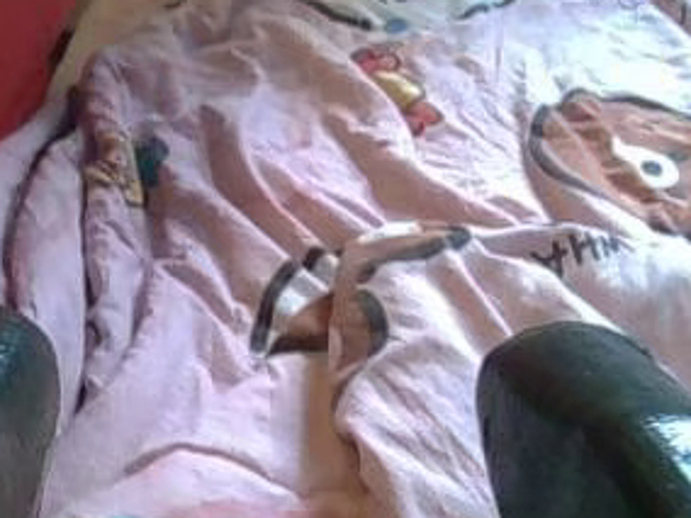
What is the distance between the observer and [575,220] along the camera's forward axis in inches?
26.98

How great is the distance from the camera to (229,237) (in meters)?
0.638

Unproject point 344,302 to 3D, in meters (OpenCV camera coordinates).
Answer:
(-0.003, 0.023, 0.509)

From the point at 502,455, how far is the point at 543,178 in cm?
64.5

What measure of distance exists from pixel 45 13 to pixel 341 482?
40.0 centimetres

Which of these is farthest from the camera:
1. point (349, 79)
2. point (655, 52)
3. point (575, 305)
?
point (655, 52)

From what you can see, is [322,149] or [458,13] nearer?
[322,149]

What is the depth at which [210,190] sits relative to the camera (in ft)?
2.196

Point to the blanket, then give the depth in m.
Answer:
(461, 147), 0.767 m

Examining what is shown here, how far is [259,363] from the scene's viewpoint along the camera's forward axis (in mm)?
531

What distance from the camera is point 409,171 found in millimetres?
709

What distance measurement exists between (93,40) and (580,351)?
0.840 metres

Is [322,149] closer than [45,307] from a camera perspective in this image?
No

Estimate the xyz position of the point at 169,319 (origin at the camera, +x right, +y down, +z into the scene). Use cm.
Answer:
(-10.3, 3.5, 55.5)

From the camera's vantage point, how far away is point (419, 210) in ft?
2.221

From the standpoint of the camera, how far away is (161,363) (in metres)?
0.513

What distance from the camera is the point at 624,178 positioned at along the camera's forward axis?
73.7cm

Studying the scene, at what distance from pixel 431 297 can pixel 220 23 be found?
484 millimetres
